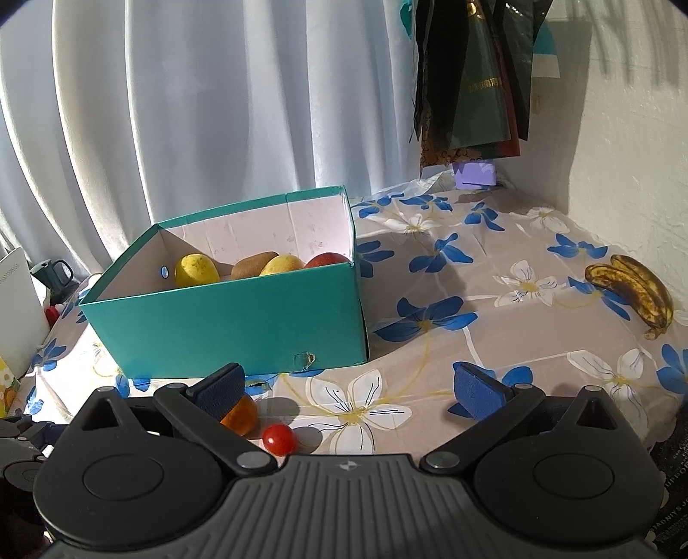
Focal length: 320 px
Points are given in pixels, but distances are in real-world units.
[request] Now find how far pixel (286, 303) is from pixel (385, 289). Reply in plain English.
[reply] It's about 170 millimeters.
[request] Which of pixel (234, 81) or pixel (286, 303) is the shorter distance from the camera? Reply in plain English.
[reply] That's pixel (286, 303).
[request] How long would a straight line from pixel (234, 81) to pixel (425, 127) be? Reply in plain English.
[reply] Around 353 millimeters, point to point.
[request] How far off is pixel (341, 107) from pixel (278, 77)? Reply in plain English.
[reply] Estimated: 134 millimeters.
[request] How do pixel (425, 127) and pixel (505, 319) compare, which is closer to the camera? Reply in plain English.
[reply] Pixel (505, 319) sits closer.
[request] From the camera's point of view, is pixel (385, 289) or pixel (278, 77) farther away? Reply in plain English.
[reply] Pixel (278, 77) sits farther back.
